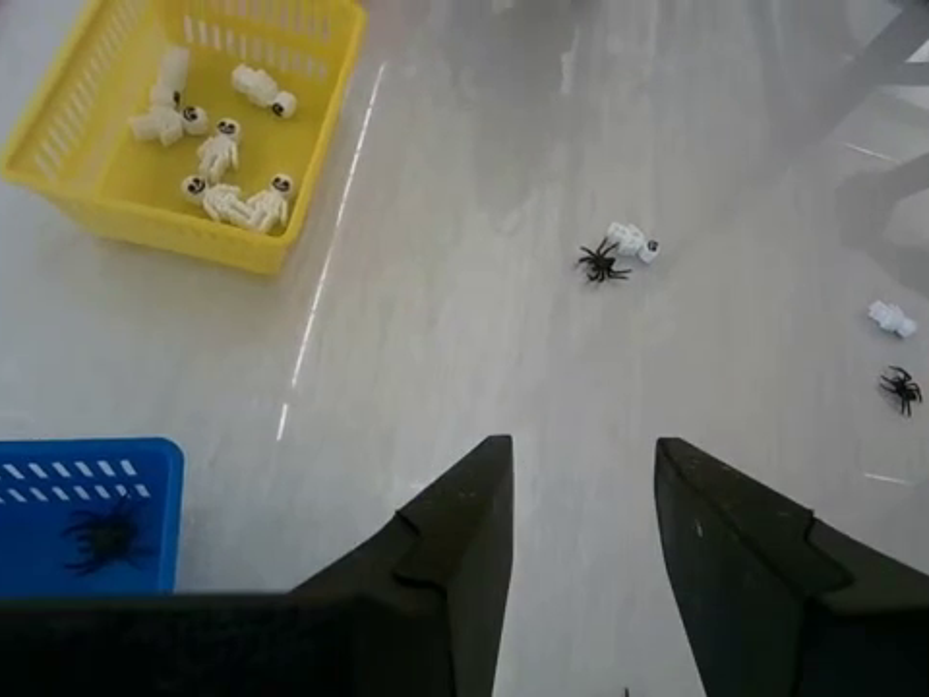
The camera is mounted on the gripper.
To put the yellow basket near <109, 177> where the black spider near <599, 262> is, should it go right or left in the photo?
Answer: right
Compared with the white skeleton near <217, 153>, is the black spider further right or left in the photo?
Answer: right
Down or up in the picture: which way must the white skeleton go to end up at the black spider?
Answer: down
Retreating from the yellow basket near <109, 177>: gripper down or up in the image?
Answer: down
